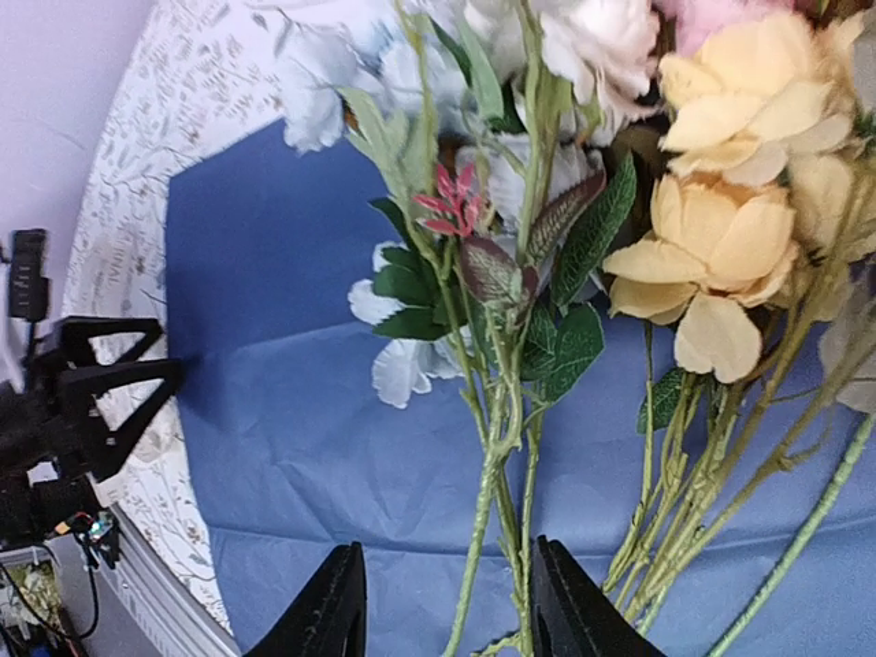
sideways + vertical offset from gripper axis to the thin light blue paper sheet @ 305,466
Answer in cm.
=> Left: 7.6 cm, down: 8.7 cm
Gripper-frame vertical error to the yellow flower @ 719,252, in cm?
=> Up: 5.8 cm
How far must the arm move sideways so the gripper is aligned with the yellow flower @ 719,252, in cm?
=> Right: 7.5 cm
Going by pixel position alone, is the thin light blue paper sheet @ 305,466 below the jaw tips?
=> No
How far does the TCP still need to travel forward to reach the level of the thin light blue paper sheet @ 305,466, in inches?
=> 5.0 in
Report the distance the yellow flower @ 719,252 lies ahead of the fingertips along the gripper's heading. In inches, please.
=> 1.8 in
